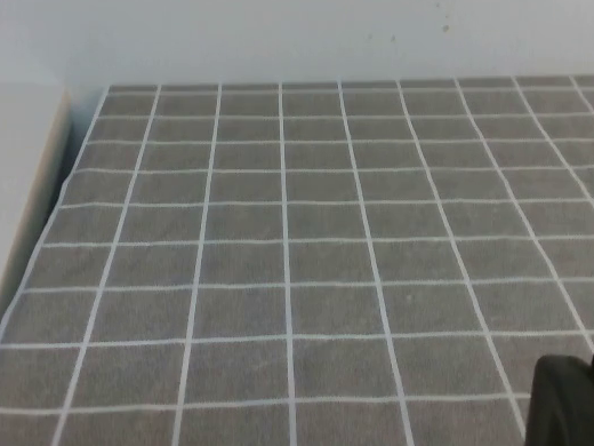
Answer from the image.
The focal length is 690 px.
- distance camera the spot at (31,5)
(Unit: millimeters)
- 528 mm
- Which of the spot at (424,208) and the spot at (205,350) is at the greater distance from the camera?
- The spot at (424,208)
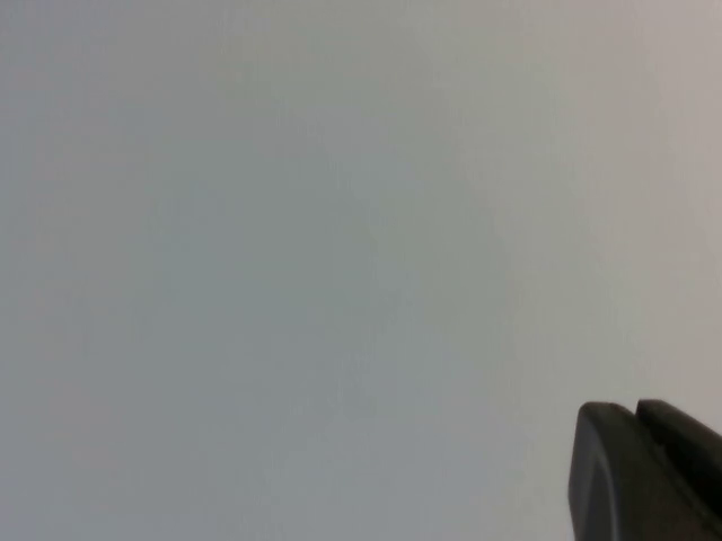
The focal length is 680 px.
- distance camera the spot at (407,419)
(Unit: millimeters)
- 409 mm
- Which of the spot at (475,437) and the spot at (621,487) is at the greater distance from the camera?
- The spot at (475,437)
